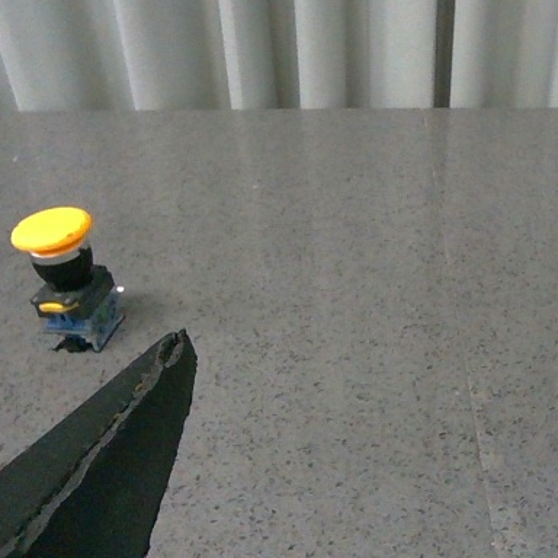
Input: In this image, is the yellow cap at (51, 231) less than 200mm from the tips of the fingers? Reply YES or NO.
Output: NO
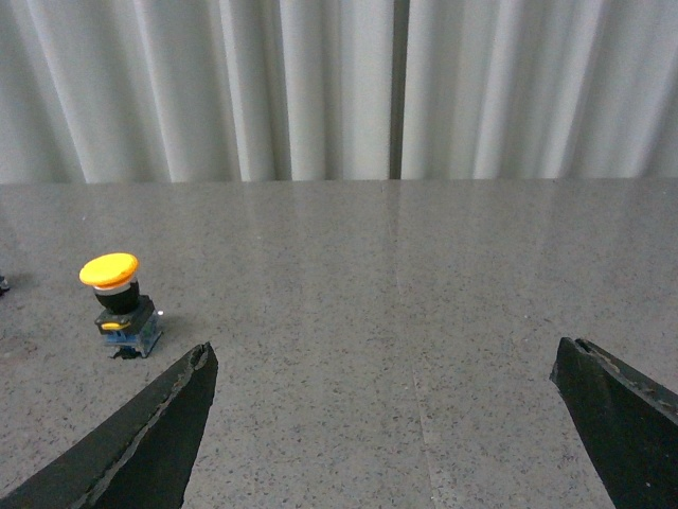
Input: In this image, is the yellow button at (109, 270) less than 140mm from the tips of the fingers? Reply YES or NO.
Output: NO
